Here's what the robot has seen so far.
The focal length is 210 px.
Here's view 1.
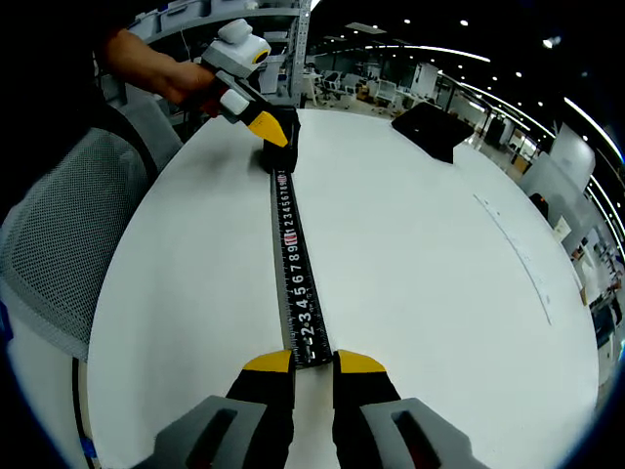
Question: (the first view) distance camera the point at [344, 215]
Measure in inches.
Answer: Approximately 8.5 in.

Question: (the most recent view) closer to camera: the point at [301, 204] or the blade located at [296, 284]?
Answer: The blade located at [296, 284].

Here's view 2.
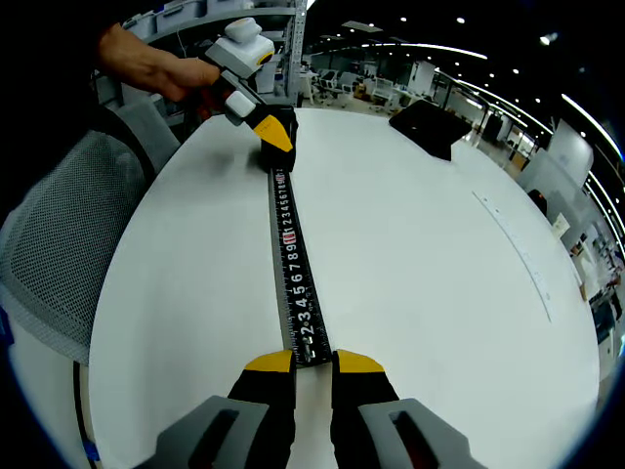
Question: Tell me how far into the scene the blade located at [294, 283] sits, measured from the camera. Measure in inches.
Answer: Approximately 5.6 in.

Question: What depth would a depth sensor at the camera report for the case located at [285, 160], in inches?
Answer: Approximately 9.5 in.

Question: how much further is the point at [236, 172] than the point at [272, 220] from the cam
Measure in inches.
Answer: Approximately 2.2 in.

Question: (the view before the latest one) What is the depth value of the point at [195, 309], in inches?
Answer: Approximately 5.3 in.

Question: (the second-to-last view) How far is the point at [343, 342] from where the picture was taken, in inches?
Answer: Approximately 5.3 in.

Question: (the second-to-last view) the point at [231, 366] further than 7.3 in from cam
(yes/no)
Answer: No.

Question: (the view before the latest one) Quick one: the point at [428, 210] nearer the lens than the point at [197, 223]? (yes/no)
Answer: No.

